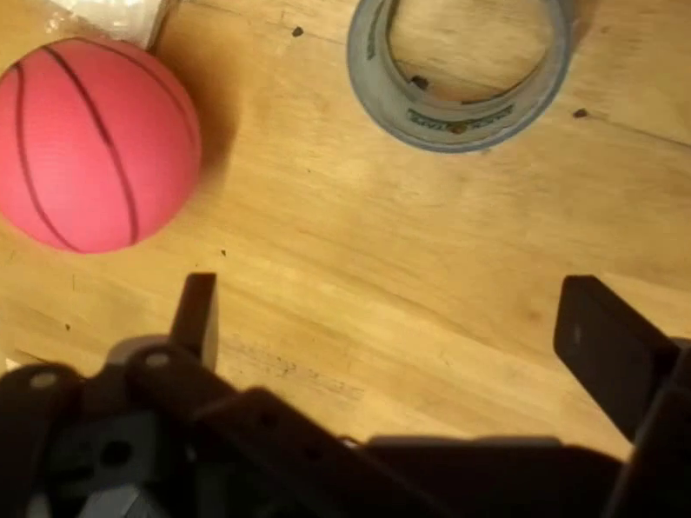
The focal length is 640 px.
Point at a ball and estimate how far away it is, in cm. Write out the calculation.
Location: (87, 125)
Endpoints: (78, 252), (98, 41)
Span in pixels = sqrt((98 - 78)^2 + (252 - 41)^2) = 212 px
Real span: about 11.0 cm
Distance = focal length * real span / span in pixels = 640 * 11.0 / 212 = 33.2 cm
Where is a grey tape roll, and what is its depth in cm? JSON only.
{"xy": [465, 128], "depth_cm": 29.0}
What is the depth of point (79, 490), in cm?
11.1
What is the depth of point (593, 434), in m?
0.389
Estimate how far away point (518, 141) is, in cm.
32.1
